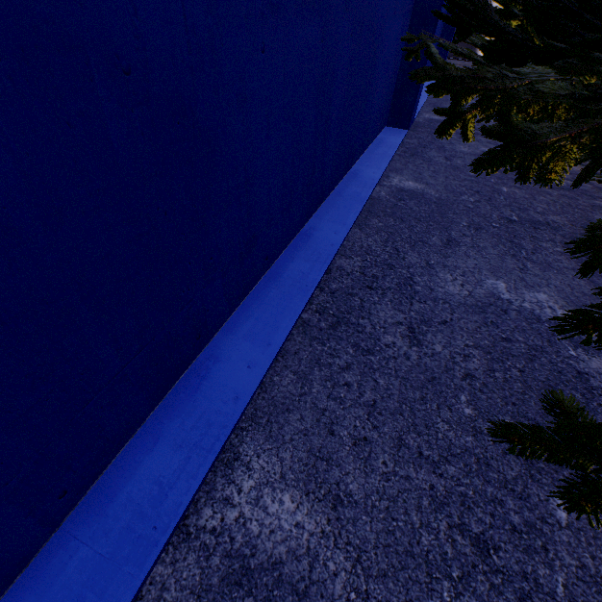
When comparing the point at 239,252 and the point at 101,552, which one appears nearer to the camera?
the point at 101,552

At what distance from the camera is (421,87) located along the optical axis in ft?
21.8

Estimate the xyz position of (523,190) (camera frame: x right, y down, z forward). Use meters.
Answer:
(3.55, -1.75, 4.90)

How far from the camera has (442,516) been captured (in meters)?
1.65

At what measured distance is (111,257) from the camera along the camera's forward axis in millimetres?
1286

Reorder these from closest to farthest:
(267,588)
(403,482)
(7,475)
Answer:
1. (7,475)
2. (267,588)
3. (403,482)

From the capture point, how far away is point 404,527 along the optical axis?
161cm

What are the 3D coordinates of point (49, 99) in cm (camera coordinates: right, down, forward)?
(-75, -60, 92)

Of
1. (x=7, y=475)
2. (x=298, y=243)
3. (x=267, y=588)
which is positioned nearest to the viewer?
(x=7, y=475)

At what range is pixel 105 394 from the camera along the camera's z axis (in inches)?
59.0

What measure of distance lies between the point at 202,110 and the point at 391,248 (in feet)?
8.24

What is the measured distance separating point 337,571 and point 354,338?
57.5 inches

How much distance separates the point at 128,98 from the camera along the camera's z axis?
1142 millimetres

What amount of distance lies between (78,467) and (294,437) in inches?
44.0

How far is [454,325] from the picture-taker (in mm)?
2681

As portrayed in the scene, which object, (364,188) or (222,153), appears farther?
(364,188)

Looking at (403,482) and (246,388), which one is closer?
(403,482)

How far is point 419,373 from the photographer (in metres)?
2.30

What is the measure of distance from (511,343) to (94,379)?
2.94m

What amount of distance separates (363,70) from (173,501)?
478cm

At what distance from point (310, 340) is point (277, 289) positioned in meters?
0.61

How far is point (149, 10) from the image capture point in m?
1.11

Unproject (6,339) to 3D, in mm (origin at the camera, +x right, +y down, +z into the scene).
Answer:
(-965, 128, 1011)
